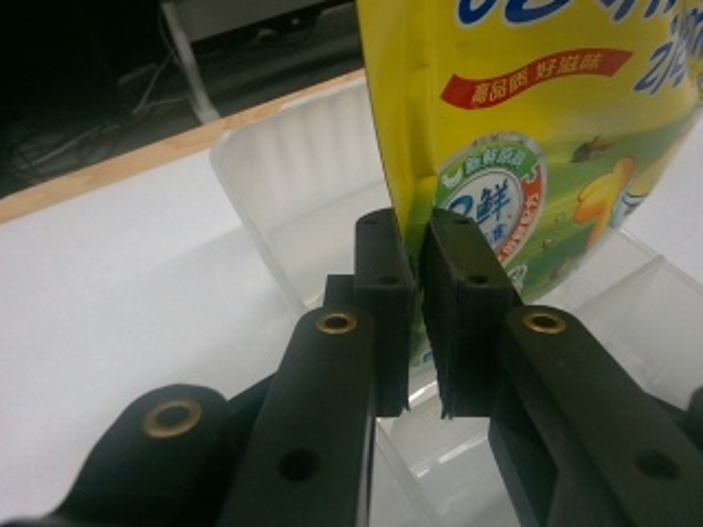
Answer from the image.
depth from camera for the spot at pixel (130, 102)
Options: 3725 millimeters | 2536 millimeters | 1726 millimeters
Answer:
1726 millimeters
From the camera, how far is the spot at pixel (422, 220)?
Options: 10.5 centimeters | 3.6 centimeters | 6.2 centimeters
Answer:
10.5 centimeters
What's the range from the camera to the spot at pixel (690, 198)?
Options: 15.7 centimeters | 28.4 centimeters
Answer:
28.4 centimeters
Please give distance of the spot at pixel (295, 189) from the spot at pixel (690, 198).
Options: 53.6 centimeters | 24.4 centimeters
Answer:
24.4 centimeters
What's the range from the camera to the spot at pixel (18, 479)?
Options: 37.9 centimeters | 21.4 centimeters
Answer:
21.4 centimeters
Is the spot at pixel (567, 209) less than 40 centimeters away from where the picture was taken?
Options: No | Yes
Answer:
Yes
